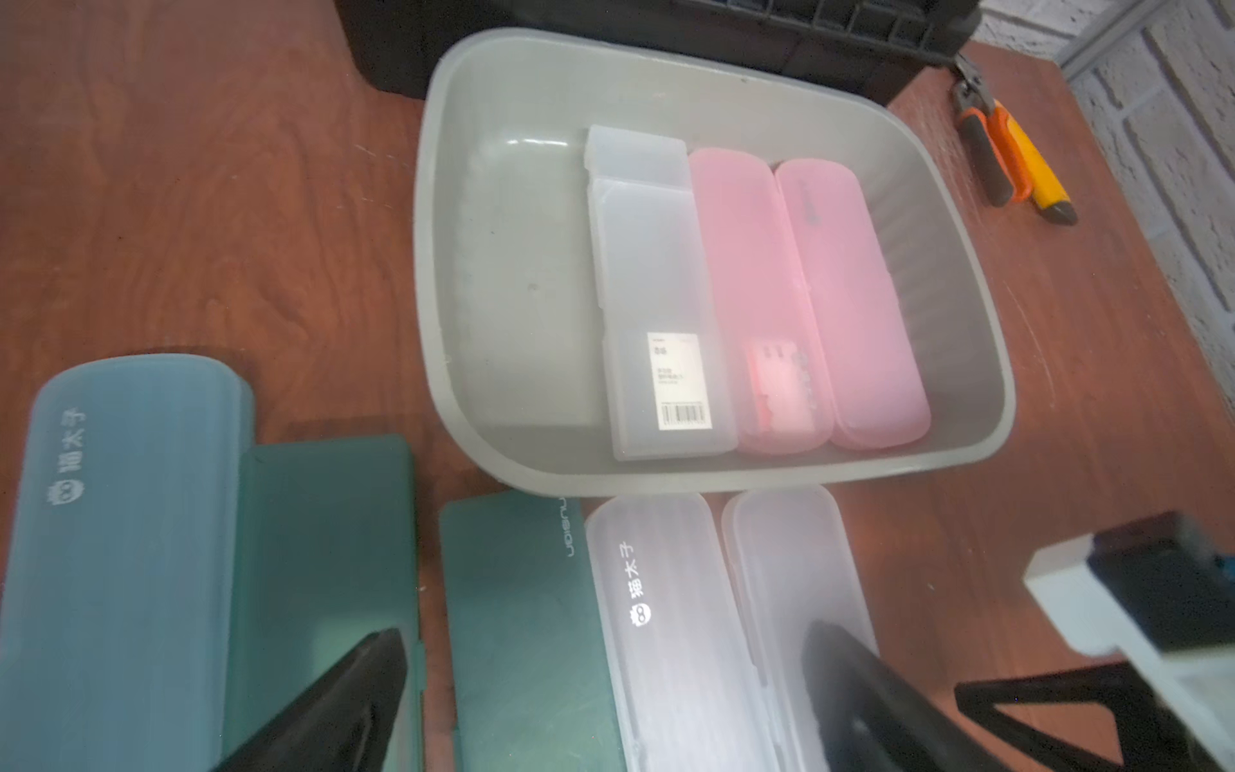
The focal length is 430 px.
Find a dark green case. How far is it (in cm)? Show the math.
Pixel: (534, 693)
Edges: (450, 639), (601, 629)
Size in the image = sqrt((601 - 450)^2 + (639 - 629)^2) = 151 px
True size: about 6.8 cm
Distance from the camera = focal length * true size / size in the image = 430 * 6.8 / 151 = 19.4 cm
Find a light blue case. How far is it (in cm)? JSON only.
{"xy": [118, 583], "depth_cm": 17.4}
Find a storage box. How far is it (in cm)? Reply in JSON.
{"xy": [512, 330], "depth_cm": 25.9}
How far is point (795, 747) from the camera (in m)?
0.228
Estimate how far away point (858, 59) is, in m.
0.287
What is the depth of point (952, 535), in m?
0.300
